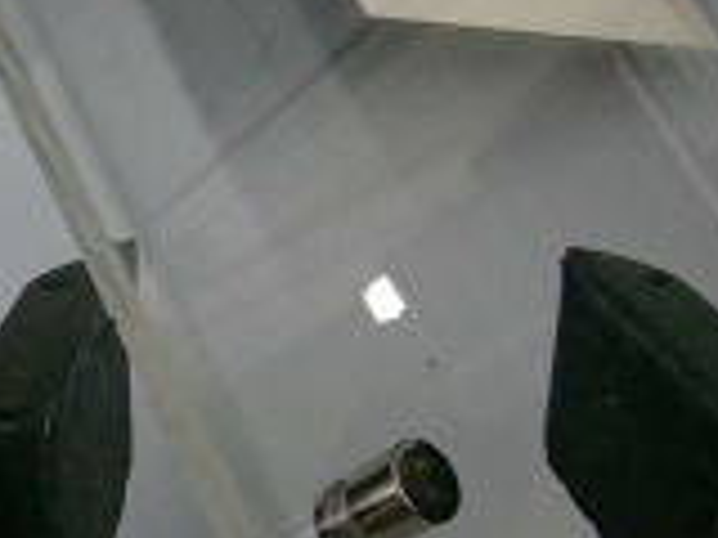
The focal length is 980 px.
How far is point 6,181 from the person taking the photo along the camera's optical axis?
5.88 inches

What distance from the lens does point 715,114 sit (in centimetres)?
24.7

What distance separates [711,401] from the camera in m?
0.078

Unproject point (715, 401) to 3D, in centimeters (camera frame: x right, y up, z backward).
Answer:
(2.7, -1.0, -7.7)

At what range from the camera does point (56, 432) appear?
0.071 m

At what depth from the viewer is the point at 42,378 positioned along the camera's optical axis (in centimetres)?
7.6

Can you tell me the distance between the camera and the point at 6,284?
0.142m

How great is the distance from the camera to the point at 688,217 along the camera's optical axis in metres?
0.223

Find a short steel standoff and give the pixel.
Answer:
[388,504]

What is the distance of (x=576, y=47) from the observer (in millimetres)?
233
